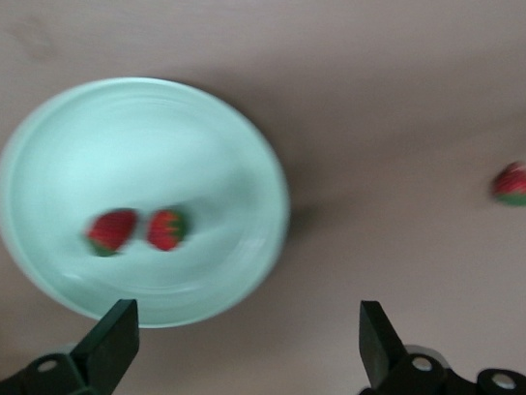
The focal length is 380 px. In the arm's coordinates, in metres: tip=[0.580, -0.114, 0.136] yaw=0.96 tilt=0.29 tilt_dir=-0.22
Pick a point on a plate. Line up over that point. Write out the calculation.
Plate: at (77, 134)
Going straight down, the gripper lands at: (240, 188)
Offset right in the image: about -0.112 m
Offset up in the image: about 0.048 m
Image right, in the arm's axes = (cos(yaw), sin(yaw)) = (cos(0.96), sin(0.96)) = (0.574, 0.819)
Image up, in the arm's axes = (-sin(yaw), cos(yaw)) = (-0.819, 0.574)
Move = offset right * image right + offset up * image up = -0.112 * (0.574, 0.819) + 0.048 * (-0.819, 0.574) = (-0.104, -0.064) m
Goal = tip + move = (0.580, -0.114) + (-0.104, -0.064) = (0.476, -0.178) m
Length of the move = sqrt((-0.104)^2 + (-0.064)^2) = 0.122 m
Already lined up (within 0.02 m)? 0.122 >= 0.02, so no
